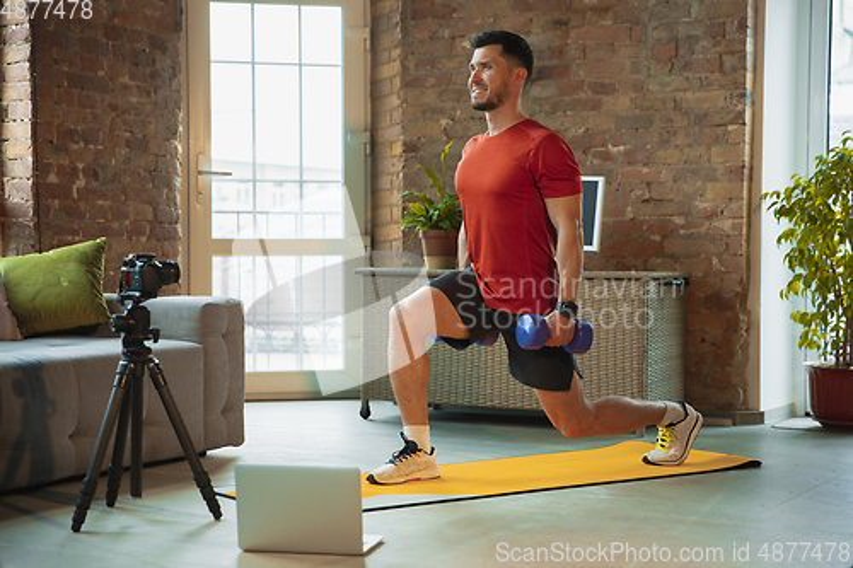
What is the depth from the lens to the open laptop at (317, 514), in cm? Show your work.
Edge pixels: (237, 530), (381, 535)
Real size parallel to the image plane ≈ 34.7 cm
Size in pixels = √((381 − 237)² + (535 − 530)²) = 144 px
Focal length ≈ 870 px
Depth = focal length × real size / size in pixels = 870 × 34.7 / 144 = 209.6 cm
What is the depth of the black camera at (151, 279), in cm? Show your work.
Edge pixels: (119, 277), (180, 277)
Real size parallel to the image plane ≈ 16.4 cm
Size in pixels = 180 − 119 = 61 px
Depth = focal length × real size / size in pixels = 870 × 16.4 / 61 = 233.9 cm
